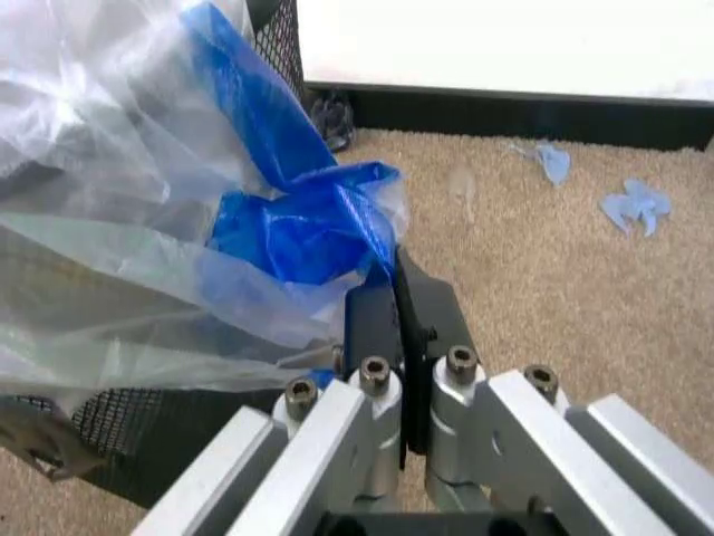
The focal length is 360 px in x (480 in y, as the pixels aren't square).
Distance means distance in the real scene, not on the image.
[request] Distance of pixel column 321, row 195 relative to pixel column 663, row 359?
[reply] 0.375m.
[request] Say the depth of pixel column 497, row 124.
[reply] 0.483m.
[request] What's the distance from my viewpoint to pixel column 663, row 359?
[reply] 0.332m.
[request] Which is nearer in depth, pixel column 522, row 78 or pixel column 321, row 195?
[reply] Pixel column 321, row 195.
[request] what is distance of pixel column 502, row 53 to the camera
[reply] 0.436m.
